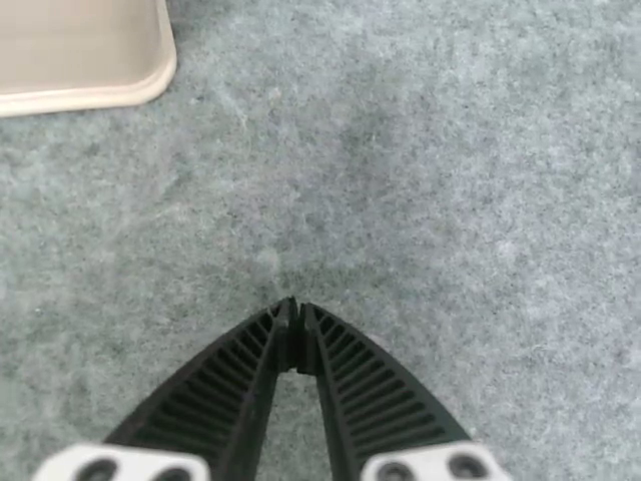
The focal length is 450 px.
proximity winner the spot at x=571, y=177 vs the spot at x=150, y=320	the spot at x=150, y=320
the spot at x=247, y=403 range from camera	9cm
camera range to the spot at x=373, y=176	16cm
